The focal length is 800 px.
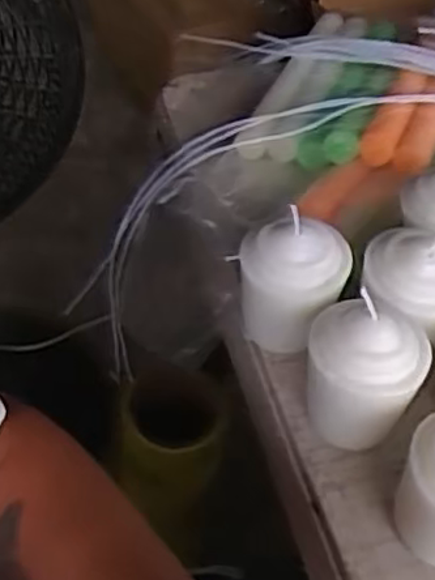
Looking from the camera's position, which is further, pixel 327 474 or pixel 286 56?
pixel 286 56

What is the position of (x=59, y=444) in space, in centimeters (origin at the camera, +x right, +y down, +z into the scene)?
(-7.3, 7.1, 37.5)

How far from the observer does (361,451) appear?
1.421 ft

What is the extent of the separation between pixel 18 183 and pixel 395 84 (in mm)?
400

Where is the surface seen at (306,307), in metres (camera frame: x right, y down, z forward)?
(0.046, 0.009, 0.428)

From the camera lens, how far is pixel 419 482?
1.196 ft

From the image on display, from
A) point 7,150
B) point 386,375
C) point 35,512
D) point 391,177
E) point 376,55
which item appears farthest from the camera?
point 7,150

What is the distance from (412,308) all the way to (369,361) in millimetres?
52

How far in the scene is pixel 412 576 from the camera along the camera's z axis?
0.395 metres

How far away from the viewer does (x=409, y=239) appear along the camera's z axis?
43.1 cm

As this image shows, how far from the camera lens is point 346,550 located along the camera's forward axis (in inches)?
15.84

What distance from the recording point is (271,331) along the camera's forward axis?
456mm

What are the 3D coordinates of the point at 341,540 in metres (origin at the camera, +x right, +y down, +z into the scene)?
(0.059, 0.119, 0.406)

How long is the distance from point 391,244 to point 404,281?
0.024 meters

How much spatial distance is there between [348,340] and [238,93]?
0.955 ft

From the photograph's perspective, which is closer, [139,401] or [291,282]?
[291,282]

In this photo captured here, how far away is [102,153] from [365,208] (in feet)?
3.940

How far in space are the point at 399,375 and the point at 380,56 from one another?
0.967 feet

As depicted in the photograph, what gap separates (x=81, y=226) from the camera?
1681 millimetres

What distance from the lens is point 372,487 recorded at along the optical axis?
42.2cm

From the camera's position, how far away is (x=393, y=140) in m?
0.529

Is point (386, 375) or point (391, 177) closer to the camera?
point (386, 375)

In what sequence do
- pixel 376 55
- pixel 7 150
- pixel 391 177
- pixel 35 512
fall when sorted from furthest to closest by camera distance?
pixel 7 150, pixel 376 55, pixel 391 177, pixel 35 512
